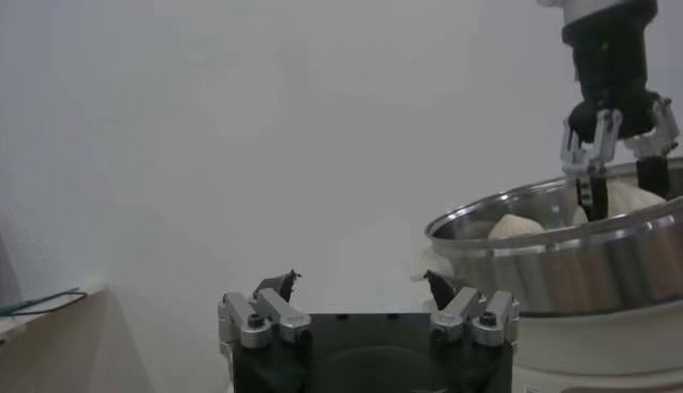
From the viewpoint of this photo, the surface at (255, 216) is 70.3 centimeters away.
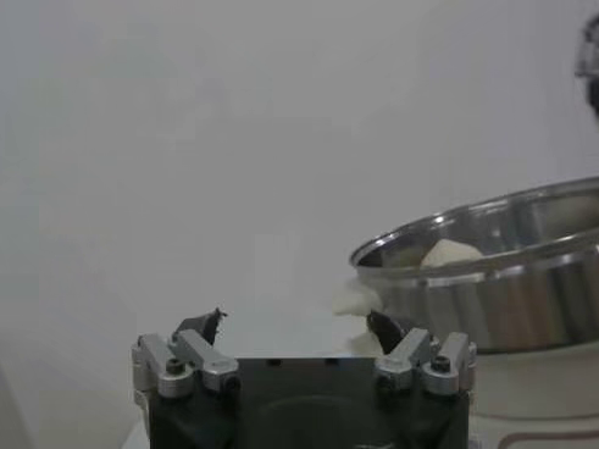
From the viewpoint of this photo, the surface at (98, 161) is 65.0 centimeters away.
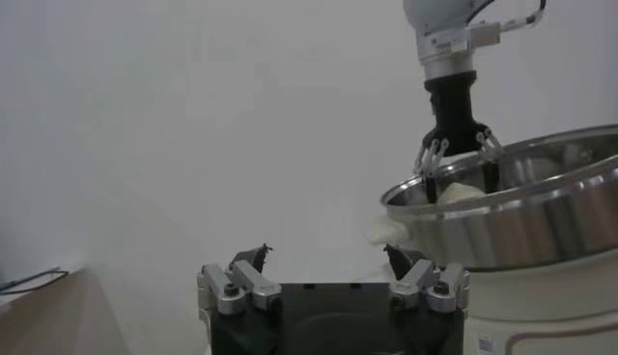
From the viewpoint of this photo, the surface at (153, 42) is 65.7 centimeters away.
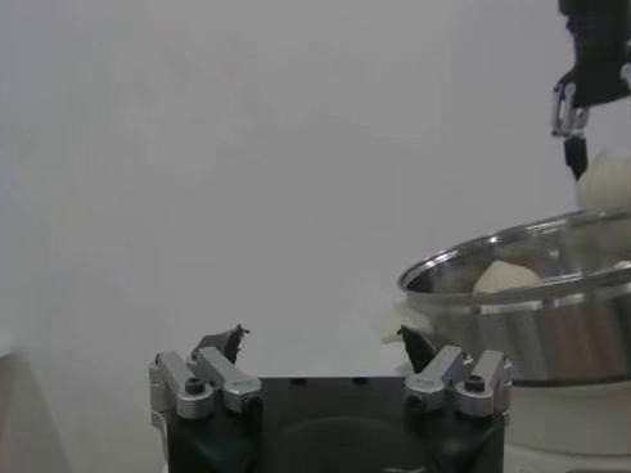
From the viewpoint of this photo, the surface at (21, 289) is 67.3 centimeters away.
